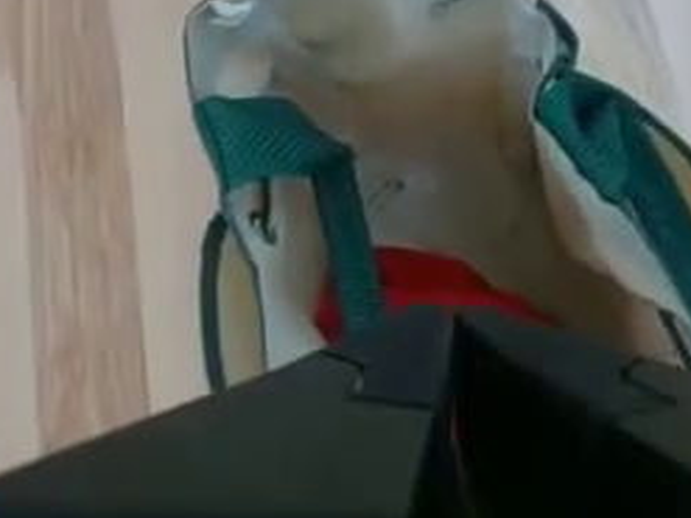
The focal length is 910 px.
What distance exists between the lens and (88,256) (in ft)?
1.20

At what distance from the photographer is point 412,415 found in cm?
6.3

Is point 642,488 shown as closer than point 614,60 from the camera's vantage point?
Yes

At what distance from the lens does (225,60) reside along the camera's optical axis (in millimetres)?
218

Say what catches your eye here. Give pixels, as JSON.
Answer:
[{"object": "red glove", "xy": [407, 278]}]

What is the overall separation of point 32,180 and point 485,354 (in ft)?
1.07

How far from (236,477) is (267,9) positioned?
0.19m

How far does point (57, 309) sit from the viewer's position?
0.36 meters

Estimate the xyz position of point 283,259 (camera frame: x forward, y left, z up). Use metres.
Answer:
(0.213, 0.014, 0.000)

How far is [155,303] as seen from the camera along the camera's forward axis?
0.35m

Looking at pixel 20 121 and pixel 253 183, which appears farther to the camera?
pixel 20 121

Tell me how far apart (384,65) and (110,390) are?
186mm

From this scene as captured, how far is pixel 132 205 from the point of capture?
0.37 m

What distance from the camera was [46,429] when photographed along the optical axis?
354 mm

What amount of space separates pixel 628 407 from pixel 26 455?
1.072ft

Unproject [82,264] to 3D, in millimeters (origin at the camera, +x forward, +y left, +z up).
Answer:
(365, 105, -2)

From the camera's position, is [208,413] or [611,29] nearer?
[208,413]

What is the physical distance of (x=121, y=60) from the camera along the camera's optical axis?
1.249 ft
